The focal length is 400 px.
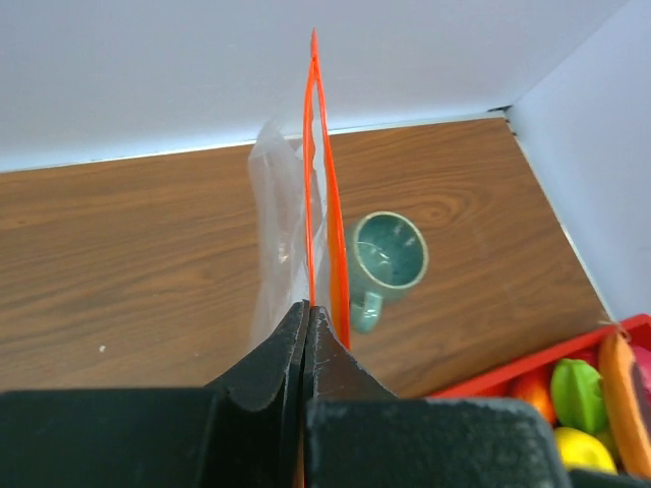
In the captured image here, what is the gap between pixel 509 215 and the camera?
65.1 cm

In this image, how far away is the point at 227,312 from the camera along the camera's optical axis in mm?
436

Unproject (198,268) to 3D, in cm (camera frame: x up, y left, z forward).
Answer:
(-2.4, 14.8, 44.1)

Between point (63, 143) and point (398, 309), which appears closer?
point (63, 143)

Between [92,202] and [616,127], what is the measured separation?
76.1 cm

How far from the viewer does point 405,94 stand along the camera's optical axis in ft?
1.924

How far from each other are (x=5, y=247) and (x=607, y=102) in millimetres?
839

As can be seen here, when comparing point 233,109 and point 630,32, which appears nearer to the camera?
point 233,109

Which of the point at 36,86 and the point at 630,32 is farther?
the point at 630,32

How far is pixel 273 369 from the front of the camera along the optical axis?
85 mm

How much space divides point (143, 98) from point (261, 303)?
249 mm

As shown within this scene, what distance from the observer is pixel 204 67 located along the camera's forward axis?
1.301 ft

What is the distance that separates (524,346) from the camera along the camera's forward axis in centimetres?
56.5

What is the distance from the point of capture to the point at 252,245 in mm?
474

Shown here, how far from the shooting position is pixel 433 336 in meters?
0.518

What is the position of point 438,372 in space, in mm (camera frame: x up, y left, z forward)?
(-159, -136, 502)

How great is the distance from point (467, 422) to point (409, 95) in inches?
24.43

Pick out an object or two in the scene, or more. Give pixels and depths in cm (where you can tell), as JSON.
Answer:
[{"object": "zipper", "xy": [335, 216]}, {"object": "teal mug", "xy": [387, 252], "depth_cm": 52.0}]
